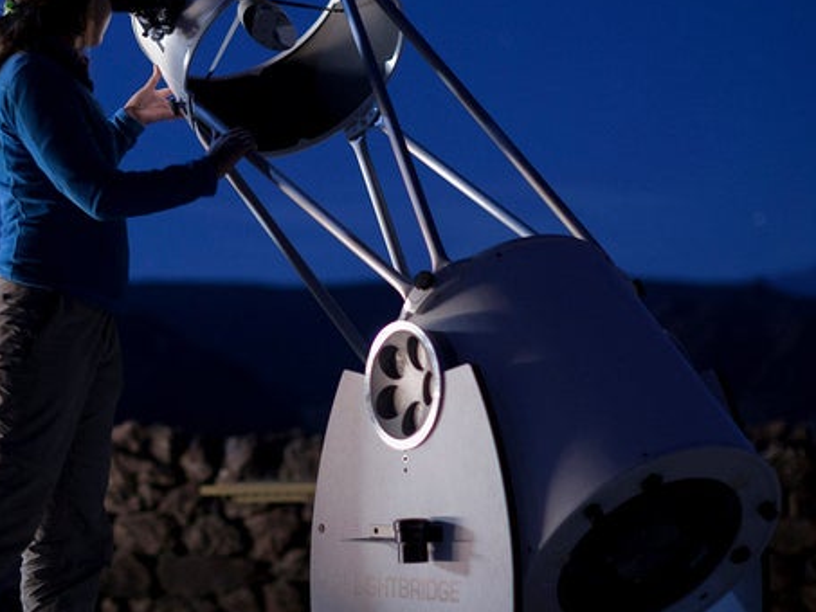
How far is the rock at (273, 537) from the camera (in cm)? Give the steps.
Endpoints: (245, 525), (310, 525)
Physical size ~ 29.2 cm
Apparent size = 310 - 245 = 65 px
Focal length ~ 1830 px
Depth = focal length * physical size / apparent size = 1830 * 29.2 / 65 = 822.1 cm
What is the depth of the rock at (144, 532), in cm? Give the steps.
Endpoints: (113, 535), (173, 535)
Physical size ~ 27.9 cm
Apparent size = 173 - 113 = 60 px
Depth = focal length * physical size / apparent size = 1830 * 27.9 / 60 = 851.0 cm
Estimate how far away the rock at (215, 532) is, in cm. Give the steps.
Endpoints: (182, 533), (247, 537)
Physical size ~ 29.8 cm
Apparent size = sqrt((247 - 182)**2 + (537 - 533)**2) = 65 px
Depth = focal length * physical size / apparent size = 1830 * 29.8 / 65 = 839.0 cm
